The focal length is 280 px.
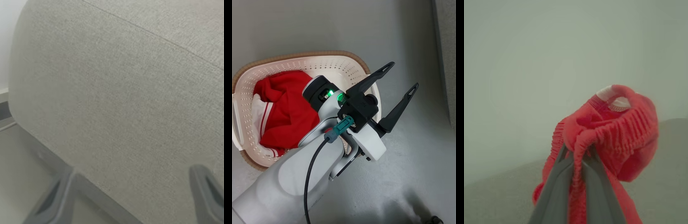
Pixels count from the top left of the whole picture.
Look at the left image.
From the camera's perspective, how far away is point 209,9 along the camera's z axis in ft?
1.189

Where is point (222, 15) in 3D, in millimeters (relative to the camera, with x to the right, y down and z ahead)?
(136, -118, 349)

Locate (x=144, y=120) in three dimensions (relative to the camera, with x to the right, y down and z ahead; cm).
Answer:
(3.7, 0.9, 30.9)

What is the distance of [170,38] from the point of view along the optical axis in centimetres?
30.8

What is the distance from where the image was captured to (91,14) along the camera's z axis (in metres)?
0.353

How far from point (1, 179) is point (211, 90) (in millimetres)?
424

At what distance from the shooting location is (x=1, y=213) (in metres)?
0.468

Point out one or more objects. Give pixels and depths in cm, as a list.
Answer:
- seat [219,107]: 26.6 cm

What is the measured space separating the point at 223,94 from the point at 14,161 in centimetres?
45.3

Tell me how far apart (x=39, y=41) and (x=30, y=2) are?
6.4cm

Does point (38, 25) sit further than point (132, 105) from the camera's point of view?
Yes

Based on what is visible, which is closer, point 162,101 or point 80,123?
point 162,101

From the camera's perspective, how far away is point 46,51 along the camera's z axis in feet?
1.269

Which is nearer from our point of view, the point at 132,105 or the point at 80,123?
the point at 132,105

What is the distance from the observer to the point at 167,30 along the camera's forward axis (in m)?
0.316

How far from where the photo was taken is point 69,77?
368mm

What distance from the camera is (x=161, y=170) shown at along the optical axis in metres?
0.308

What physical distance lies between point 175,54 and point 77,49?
0.123 metres
